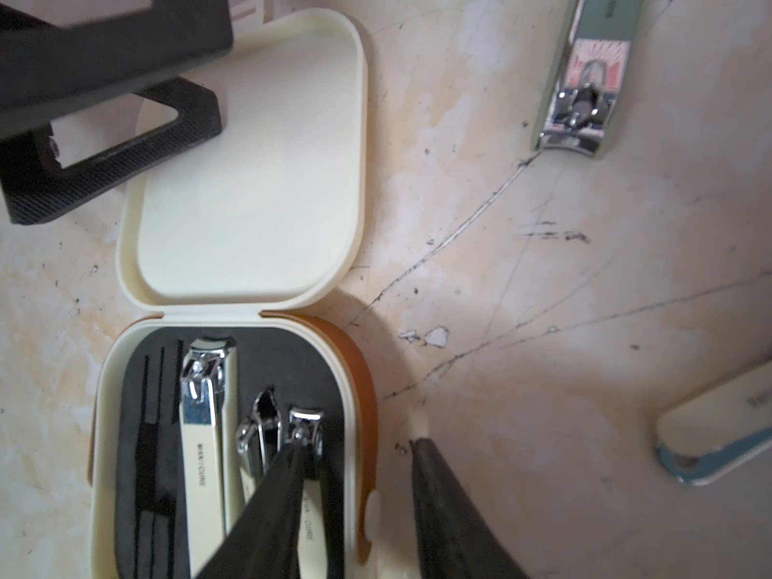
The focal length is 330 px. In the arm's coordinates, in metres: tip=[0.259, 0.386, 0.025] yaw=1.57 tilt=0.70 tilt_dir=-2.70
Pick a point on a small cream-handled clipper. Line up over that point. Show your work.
Small cream-handled clipper: at (309, 426)
Where the gripper would land: (353, 469)
Offset right in the image ~ -0.014 m
Offset up in the image ~ 0.010 m
Image right, in the arm's axes = (cos(yaw), sin(yaw)) = (cos(1.57), sin(1.57)) = (0.001, 1.000)
Image up, in the arm's axes = (-sin(yaw), cos(yaw)) = (-1.000, 0.001)
Move = offset right * image right + offset up * image up = -0.014 * (0.001, 1.000) + 0.010 * (-1.000, 0.001) = (-0.010, -0.014) m
Goal = tip + move = (0.259, 0.386) + (-0.010, -0.014) = (0.249, 0.372) m
Length of the move = sqrt((-0.010)**2 + (-0.014)**2) = 0.017 m
Lined up already (within 0.02 m)? 0.017 < 0.02, so yes
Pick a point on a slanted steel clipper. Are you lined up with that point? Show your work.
Slanted steel clipper: at (256, 435)
Where the gripper would land: (353, 469)
Offset right in the image ~ -0.032 m
Offset up in the image ~ 0.006 m
Image right, in the arm's axes = (cos(yaw), sin(yaw)) = (cos(1.57), sin(1.57)) = (0.001, 1.000)
Image up, in the arm's axes = (-sin(yaw), cos(yaw)) = (-1.000, 0.001)
Move = offset right * image right + offset up * image up = -0.032 * (0.001, 1.000) + 0.006 * (-1.000, 0.001) = (-0.006, -0.032) m
Goal = tip + move = (0.259, 0.386) + (-0.006, -0.032) = (0.253, 0.354) m
Length of the move = sqrt((-0.006)**2 + (-0.032)**2) = 0.033 m
Lined up (within 0.02 m)? 0.033 >= 0.02, so no
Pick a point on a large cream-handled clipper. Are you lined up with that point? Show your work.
Large cream-handled clipper: at (204, 440)
Where the gripper would land: (353, 469)
Offset right in the image ~ -0.051 m
Offset up in the image ~ 0.003 m
Image right, in the arm's axes = (cos(yaw), sin(yaw)) = (cos(1.57), sin(1.57)) = (0.001, 1.000)
Image up, in the arm's axes = (-sin(yaw), cos(yaw)) = (-1.000, 0.001)
Move = offset right * image right + offset up * image up = -0.051 * (0.001, 1.000) + 0.003 * (-1.000, 0.001) = (-0.003, -0.051) m
Goal = tip + move = (0.259, 0.386) + (-0.003, -0.051) = (0.256, 0.335) m
Length of the move = sqrt((-0.003)**2 + (-0.051)**2) = 0.051 m
Lined up (within 0.02 m)? 0.051 >= 0.02, so no
